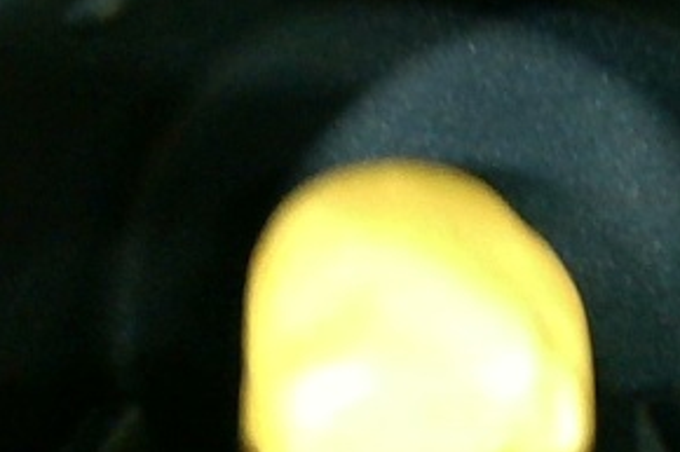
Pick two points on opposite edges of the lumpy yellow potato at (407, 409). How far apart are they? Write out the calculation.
Physical size: about 5.4 cm
Edges: (240, 401), (593, 418)
Apparent size = sqrt((593 - 240)^2 + (418 - 401)^2) = 353 px
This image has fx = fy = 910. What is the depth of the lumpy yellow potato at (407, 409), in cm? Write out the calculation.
Distance = focal length * physical size / apparent size = 910 * 5.4 / 353 = 13.9 cm
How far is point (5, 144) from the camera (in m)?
0.125
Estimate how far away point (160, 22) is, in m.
0.134
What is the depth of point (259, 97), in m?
0.166
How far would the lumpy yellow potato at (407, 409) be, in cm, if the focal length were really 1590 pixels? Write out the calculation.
Distance = focal length * physical size / apparent size = 1590 * 5.4 / 353 = 24.3 cm
